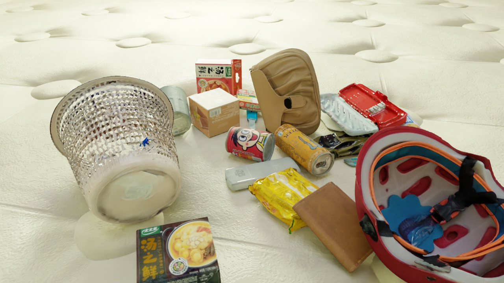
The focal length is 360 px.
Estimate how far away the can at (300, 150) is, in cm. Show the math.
Edge pixels: (276, 130), (330, 170)
Physical span ~ 14.3 cm
Span in the image = sqrt((330 - 276)**2 + (170 - 130)**2) = 67 px
Distance = focal length * physical span / span in the image = 360 * 14.3 / 67 = 76.8 cm
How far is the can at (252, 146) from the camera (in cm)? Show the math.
Edge pixels: (226, 138), (273, 150)
Physical span ~ 10.6 cm
Span in the image = sqrt((273 - 226)**2 + (150 - 138)**2) = 49 px
Distance = focal length * physical span / span in the image = 360 * 10.6 / 49 = 77.9 cm
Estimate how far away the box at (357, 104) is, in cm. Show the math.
Edge pixels: (320, 96), (406, 120)
Physical span ~ 21.5 cm
Span in the image = sqrt((406 - 320)**2 + (120 - 96)**2) = 89 px
Distance = focal length * physical span / span in the image = 360 * 21.5 / 89 = 87.0 cm
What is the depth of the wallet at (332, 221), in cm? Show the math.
Edge pixels: (312, 192), (368, 256)
Physical span ~ 13.8 cm
Span in the image = sqrt((368 - 312)**2 + (256 - 192)**2) = 85 px
Distance = focal length * physical span / span in the image = 360 * 13.8 / 85 = 58.4 cm
